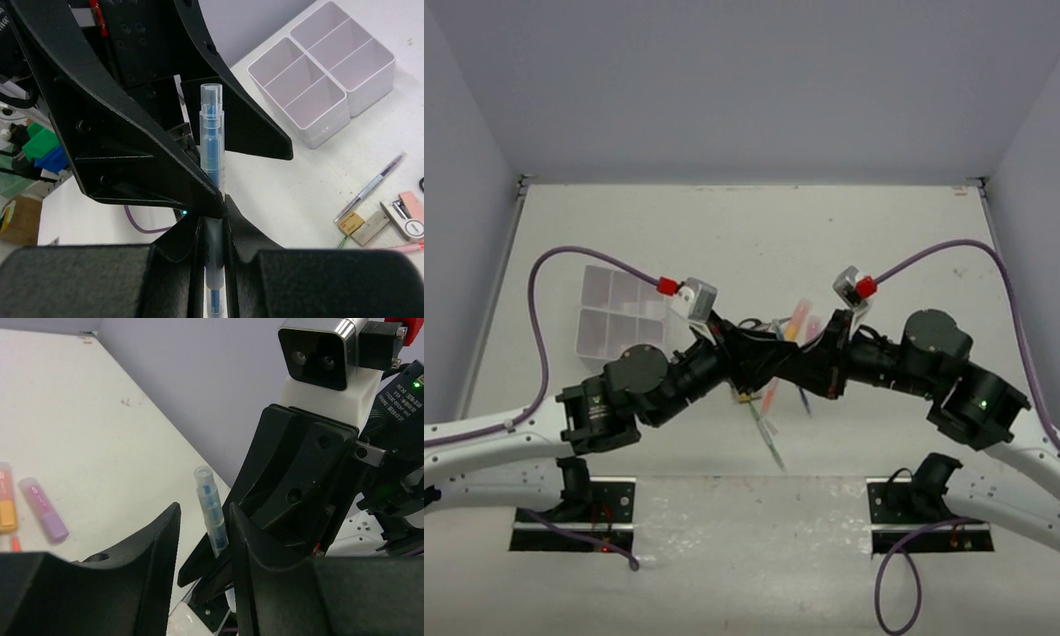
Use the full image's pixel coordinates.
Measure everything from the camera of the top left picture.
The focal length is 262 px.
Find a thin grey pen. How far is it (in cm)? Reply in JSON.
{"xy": [370, 187], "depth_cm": 39.7}
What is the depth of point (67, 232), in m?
0.75
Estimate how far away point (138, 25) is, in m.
0.15
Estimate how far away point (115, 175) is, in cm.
13.7
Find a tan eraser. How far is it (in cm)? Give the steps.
Pixel: (350, 224)
Edge pixels: (342, 231), (360, 216)
Span in the image = √((360 − 342)² + (231 − 216)²) = 23 px
True span ≈ 3.4 cm
Depth = focal length × true span / span in the image = 262 × 3.4 / 23 = 38.7 cm
